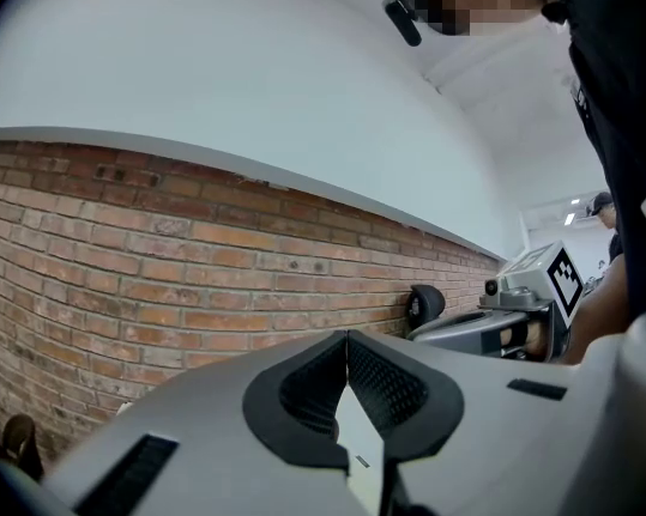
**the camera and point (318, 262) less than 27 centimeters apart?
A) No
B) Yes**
A

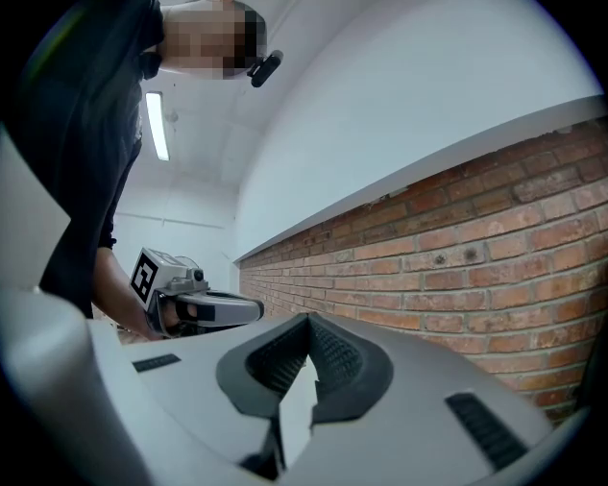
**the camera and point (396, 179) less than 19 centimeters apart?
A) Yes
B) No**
B

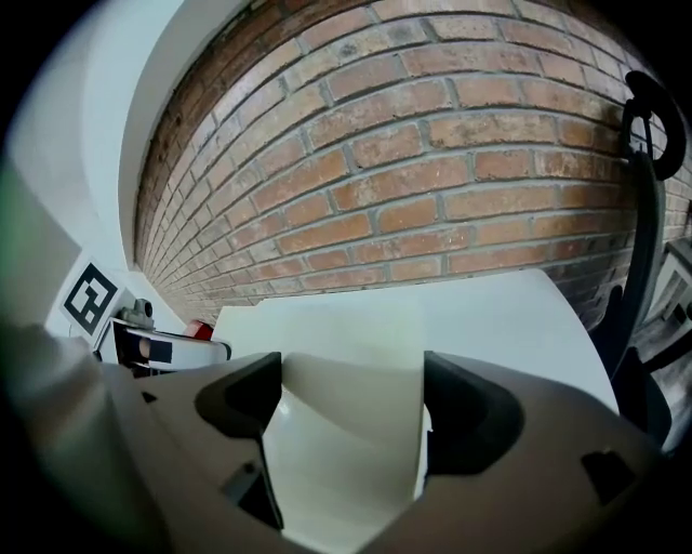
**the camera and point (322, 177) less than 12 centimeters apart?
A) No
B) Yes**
A

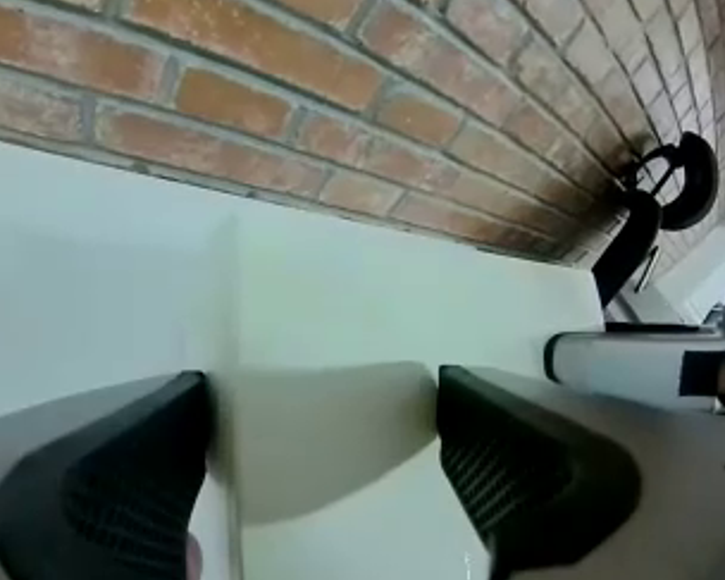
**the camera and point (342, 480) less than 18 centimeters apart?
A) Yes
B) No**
A

